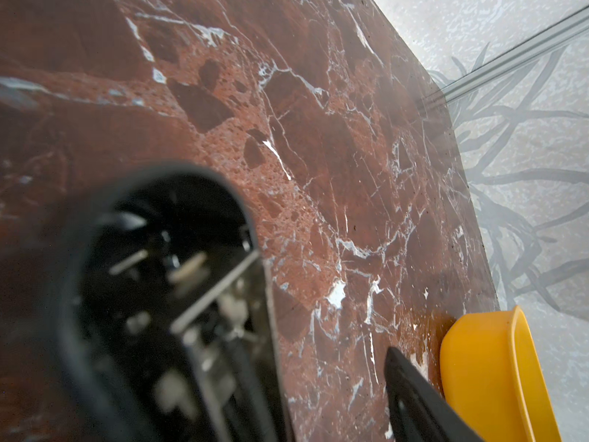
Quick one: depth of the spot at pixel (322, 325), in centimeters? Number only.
15
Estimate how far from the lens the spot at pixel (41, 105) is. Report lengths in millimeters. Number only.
84
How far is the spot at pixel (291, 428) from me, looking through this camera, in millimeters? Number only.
121
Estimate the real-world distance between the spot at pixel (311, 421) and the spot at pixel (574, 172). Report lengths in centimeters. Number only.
72
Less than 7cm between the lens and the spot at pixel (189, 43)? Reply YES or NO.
NO.
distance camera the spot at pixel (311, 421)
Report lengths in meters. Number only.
0.13
